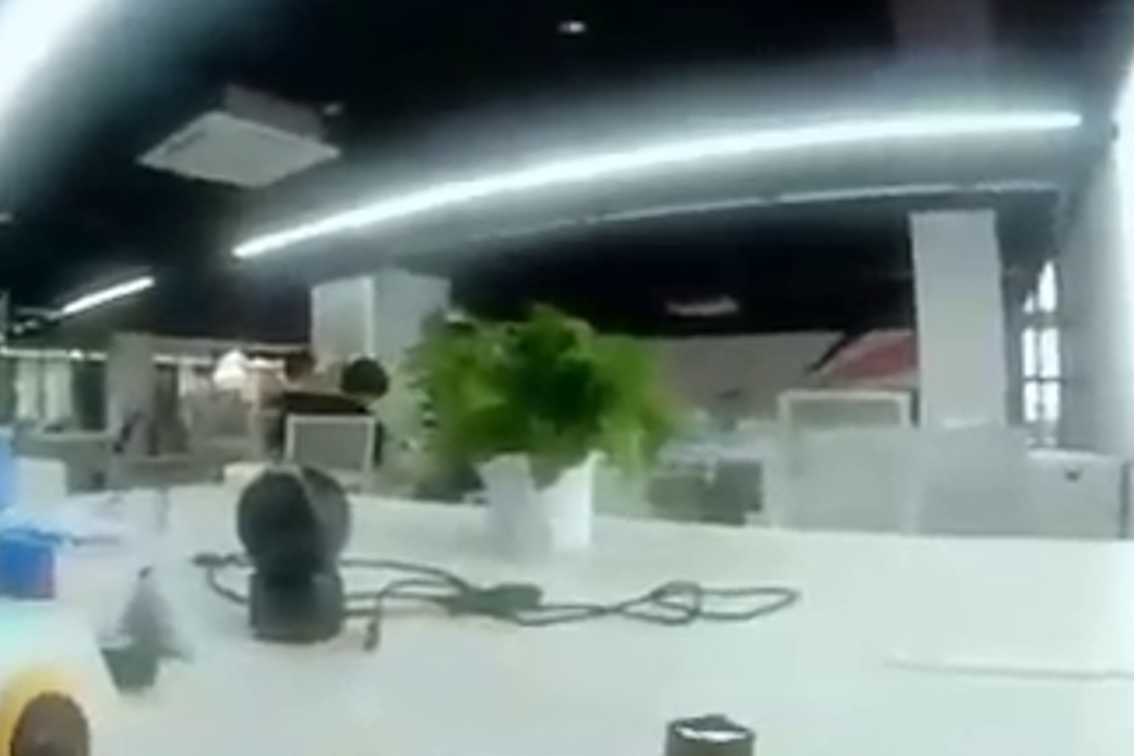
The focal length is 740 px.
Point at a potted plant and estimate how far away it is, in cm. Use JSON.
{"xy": [540, 397], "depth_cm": 85.5}
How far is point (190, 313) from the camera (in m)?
4.99
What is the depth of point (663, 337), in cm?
511.3
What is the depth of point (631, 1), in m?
2.68
